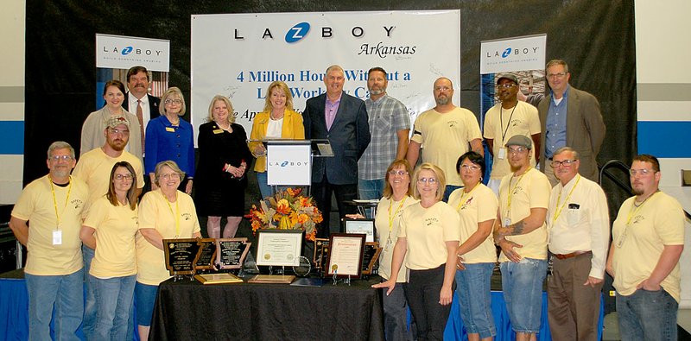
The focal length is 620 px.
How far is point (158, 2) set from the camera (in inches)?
265

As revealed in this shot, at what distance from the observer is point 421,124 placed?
5.69 m

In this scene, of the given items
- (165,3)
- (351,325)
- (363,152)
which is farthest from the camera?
(165,3)

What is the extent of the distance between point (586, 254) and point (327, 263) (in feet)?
5.61

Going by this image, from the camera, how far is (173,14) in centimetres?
675

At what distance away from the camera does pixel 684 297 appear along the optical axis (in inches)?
258

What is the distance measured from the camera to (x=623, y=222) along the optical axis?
3.95m

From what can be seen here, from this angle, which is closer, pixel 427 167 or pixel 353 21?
pixel 427 167

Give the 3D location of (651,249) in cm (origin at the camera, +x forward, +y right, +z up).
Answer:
(378, 187, -49)

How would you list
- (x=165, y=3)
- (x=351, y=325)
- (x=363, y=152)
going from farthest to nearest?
(x=165, y=3) > (x=363, y=152) > (x=351, y=325)

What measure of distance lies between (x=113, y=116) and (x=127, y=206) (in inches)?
57.0

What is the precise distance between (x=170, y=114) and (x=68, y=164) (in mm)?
1371

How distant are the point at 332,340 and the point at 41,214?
218 cm

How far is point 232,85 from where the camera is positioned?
6.70 meters

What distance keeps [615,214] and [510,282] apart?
113 inches

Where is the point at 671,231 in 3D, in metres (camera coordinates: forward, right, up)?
(3.68, 1.94, -0.36)

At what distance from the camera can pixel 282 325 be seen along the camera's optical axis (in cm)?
389

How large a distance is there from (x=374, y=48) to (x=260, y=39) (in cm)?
124

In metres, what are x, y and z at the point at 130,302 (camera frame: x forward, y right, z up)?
(4.27, -1.48, -0.91)

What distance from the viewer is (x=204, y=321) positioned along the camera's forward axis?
12.9ft

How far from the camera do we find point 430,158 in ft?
18.2

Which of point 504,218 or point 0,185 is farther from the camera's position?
point 0,185

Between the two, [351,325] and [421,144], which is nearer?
[351,325]
